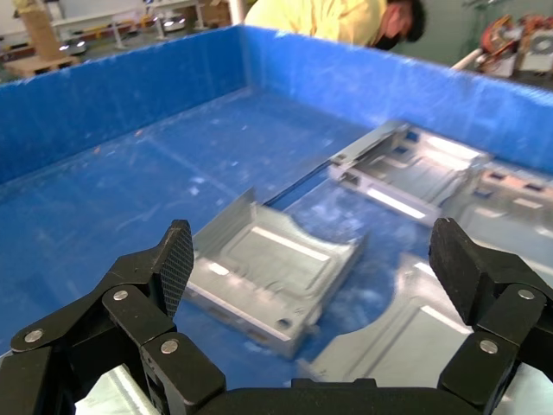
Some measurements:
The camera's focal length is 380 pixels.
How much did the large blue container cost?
The photo cannot show that.
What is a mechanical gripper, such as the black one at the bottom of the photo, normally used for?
It is normally used for grasping and holding objects so that they can be moved.
closest to cam between the plate at pixel column 267, row 264 and the point at column 84, row 205?
The plate at pixel column 267, row 264.
The point at column 505, row 92 is how far from the point at column 477, row 165?
6.9 cm.
Report the point-to-point distance between the plate at pixel column 267, row 264 and the point at column 240, row 272.
2.1 cm.
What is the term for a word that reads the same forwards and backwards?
Such a word is called a palindrome.
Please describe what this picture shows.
The picture shows a black two-fingered gripper above a blue container holding several silver-coloured metal parts, with a person in yellow in the background.
